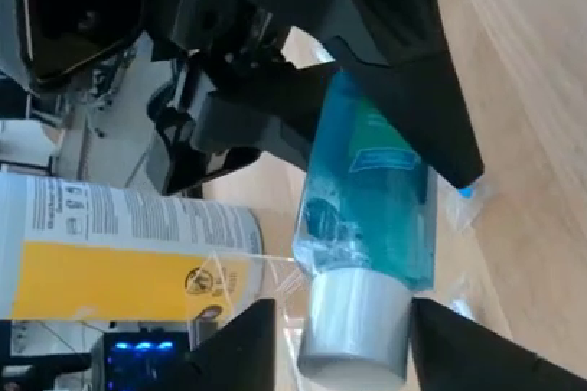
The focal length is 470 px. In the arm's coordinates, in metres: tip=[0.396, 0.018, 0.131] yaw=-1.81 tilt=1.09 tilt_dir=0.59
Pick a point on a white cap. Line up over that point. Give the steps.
White cap: pixel (356, 334)
Going straight down, the gripper lands at: (341, 314)
Gap right in the picture ≈ 0.013 m
Gap up in the picture ≈ -0.005 m
Picture right, in the arm's axes = (cos(yaw), sin(yaw)) = (cos(-1.81), sin(-1.81)) = (-0.237, -0.972)
Picture up, in the arm's axes = (-sin(yaw), cos(yaw)) = (0.972, -0.237)
Move = gap right × picture right + gap up × picture up = 0.013 × (-0.237, -0.972) + (-0.005) × (0.972, -0.237) = (-0.008, -0.011) m
New position = tip + move = (0.396, 0.018) + (-0.008, -0.011) = (0.388, 0.007) m
Distance to move = √((-0.008)² + (-0.011)²) = 0.014 m
Lined up to begin with (within 0.02 m)? 0.014 < 0.02, so yes
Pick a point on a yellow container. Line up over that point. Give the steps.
Yellow container: pixel (90, 251)
Going straight down, the gripper lands at: (341, 314)
Gap right in the picture ≈ -0.254 m
Gap up in the picture ≈ 0.068 m
Picture right, in the arm's axes = (cos(yaw), sin(yaw)) = (cos(-1.81), sin(-1.81)) = (-0.237, -0.972)
Picture up, in the arm's axes = (-sin(yaw), cos(yaw)) = (0.972, -0.237)
Move = gap right × picture right + gap up × picture up = -0.254 × (-0.237, -0.972) + 0.068 × (0.972, -0.237) = (0.126, 0.231) m
New position = tip + move = (0.396, 0.018) + (0.126, 0.231) = (0.522, 0.249) m
Distance to move = √(0.126² + 0.231²) = 0.263 m
Lined up to begin with (within 0.02 m)? 0.263 ≥ 0.02, so no
